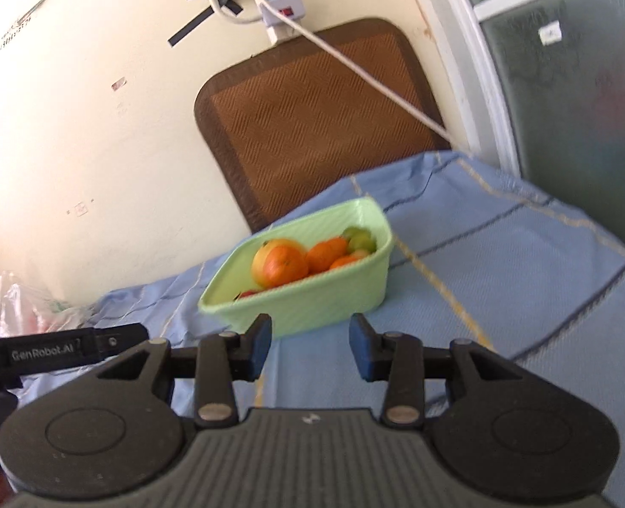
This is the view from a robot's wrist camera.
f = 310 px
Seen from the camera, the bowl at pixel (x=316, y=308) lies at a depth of 24.2 cm.
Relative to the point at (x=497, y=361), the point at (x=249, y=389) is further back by 14.8 cm.
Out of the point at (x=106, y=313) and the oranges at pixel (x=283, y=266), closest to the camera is the oranges at pixel (x=283, y=266).
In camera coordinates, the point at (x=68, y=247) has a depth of 54.7 cm.
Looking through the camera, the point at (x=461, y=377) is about 7.0 cm away.
